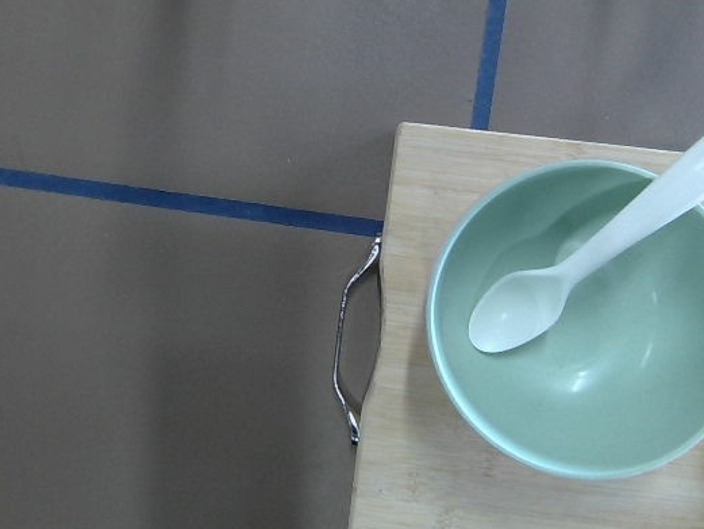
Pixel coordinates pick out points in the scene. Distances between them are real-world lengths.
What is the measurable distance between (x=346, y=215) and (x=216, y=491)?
17.4 centimetres

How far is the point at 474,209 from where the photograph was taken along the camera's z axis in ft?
0.89

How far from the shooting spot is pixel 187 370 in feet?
1.18

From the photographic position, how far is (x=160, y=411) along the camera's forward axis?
360 millimetres

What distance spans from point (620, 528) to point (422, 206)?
20.3 cm

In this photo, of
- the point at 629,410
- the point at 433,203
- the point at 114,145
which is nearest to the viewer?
the point at 629,410

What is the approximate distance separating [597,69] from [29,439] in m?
0.39

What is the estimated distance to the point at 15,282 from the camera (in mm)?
362

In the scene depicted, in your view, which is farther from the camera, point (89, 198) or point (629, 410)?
point (89, 198)

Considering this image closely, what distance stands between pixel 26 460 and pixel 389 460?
0.686ft

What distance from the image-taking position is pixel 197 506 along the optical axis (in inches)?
14.14

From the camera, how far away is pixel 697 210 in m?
0.27

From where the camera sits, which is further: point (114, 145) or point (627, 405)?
point (114, 145)

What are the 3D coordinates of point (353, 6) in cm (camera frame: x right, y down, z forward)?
(0.1, -14.9, 35.6)

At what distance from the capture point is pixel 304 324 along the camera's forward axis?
1.174 feet

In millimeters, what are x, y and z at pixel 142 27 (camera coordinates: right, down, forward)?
(-121, -137, 359)

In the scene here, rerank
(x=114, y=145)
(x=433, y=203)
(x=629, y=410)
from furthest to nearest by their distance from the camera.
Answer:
(x=114, y=145) → (x=433, y=203) → (x=629, y=410)

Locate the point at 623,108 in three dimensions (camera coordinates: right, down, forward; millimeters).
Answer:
(154, -88, 352)

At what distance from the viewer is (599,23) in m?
0.35

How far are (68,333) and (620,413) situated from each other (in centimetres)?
29.8

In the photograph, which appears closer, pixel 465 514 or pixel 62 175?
pixel 465 514

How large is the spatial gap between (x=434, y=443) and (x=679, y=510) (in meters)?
0.14

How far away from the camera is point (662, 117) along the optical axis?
1.151 feet
